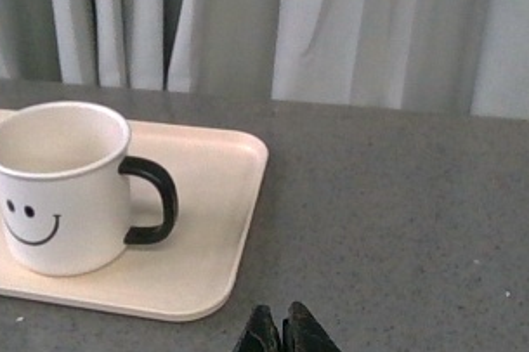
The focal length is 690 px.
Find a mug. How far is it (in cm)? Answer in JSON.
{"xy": [75, 212], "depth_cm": 43.6}
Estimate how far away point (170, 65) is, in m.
0.695
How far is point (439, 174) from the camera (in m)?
0.584
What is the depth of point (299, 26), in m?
0.635
